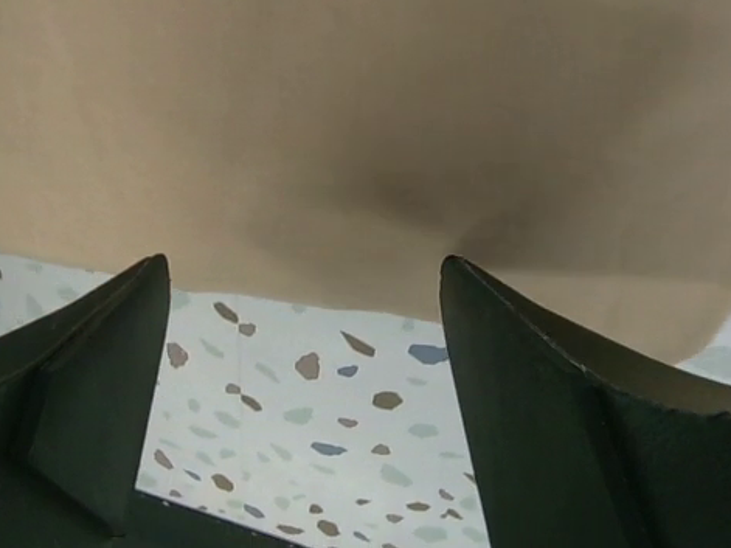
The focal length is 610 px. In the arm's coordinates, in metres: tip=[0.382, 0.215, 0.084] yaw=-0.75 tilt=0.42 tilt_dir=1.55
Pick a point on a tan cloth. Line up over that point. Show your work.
Tan cloth: at (308, 53)
Spot straight below the gripper: (337, 195)
Error right in the image ≈ -0.013 m
Error up in the image ≈ 0.036 m
Image right, in the arm's axes = (cos(yaw), sin(yaw)) = (cos(-0.75), sin(-0.75)) = (0.732, -0.682)
Image up, in the arm's axes = (-sin(yaw), cos(yaw)) = (0.682, 0.732)
Move = error right × image right + error up × image up = -0.013 × (0.732, -0.682) + 0.036 × (0.682, 0.732) = (0.015, 0.035) m
Target = tip + move = (0.382, 0.215) + (0.015, 0.035) = (0.397, 0.250) m
Length of the move = √(0.015² + 0.035²) = 0.038 m
Lined up already (within 0.02 m)? 0.038 ≥ 0.02, so no
